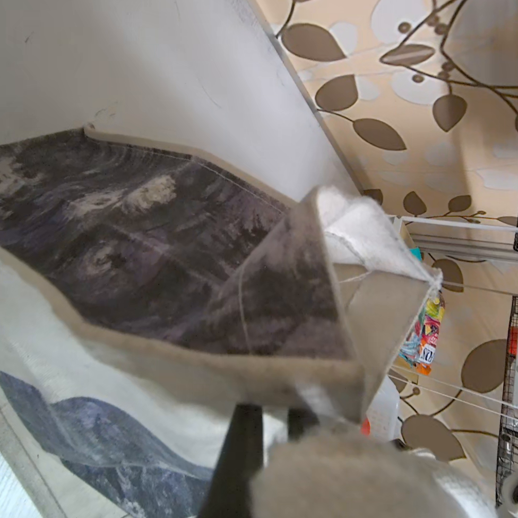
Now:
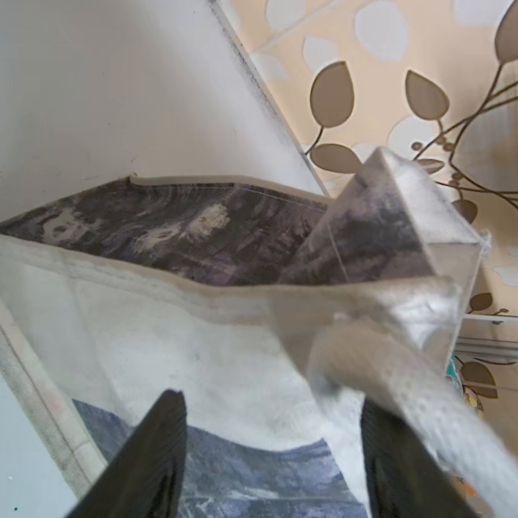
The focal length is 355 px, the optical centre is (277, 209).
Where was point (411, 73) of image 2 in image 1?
out of view
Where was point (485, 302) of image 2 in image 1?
[464, 204]
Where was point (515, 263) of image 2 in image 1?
[499, 165]
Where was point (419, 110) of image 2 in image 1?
out of view
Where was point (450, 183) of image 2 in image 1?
[440, 75]
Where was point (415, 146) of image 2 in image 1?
[402, 28]
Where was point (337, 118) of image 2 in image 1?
out of view
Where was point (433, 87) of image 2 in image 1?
out of view
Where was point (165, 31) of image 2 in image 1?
out of view
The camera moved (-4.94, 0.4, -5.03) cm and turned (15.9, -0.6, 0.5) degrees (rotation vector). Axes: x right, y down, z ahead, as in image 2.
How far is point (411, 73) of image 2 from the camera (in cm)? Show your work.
Match in image 1: out of view, so can't triangulate
Depth by eye ~ 48.8 cm
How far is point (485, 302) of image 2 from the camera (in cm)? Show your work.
Match in image 1: (464, 204)
Lens distortion: small, but non-square pixels can throw off triangulation
Depth by eye ~ 80.9 cm
